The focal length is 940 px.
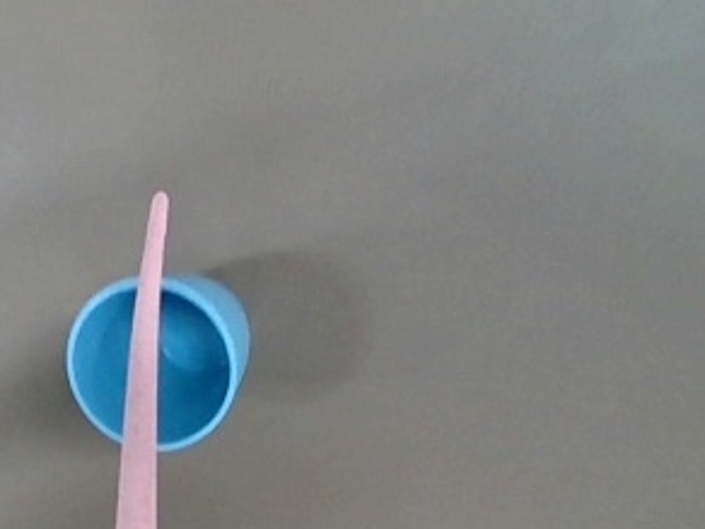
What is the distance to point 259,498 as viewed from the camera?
520 millimetres

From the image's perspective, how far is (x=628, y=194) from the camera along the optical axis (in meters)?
0.492

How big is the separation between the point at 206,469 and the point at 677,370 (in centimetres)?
25.2

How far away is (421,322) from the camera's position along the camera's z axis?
19.88 inches

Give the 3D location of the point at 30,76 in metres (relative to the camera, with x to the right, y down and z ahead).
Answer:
(-0.174, -0.102, 0.500)

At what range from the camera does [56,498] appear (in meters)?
0.522

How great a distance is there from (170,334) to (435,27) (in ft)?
0.662

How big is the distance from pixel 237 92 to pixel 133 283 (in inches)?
5.21

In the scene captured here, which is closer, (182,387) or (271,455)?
(182,387)

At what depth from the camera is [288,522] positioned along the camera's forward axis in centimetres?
52.1

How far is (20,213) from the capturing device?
0.507 m

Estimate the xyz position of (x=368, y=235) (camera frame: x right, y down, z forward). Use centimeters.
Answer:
(0.7, -1.4, 50.2)

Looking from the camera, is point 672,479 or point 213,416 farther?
point 672,479

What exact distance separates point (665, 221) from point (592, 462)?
127mm

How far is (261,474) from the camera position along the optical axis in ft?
1.702

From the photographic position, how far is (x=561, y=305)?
50.0cm

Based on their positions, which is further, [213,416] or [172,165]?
[172,165]

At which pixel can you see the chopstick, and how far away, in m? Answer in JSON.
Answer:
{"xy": [131, 506], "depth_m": 0.184}
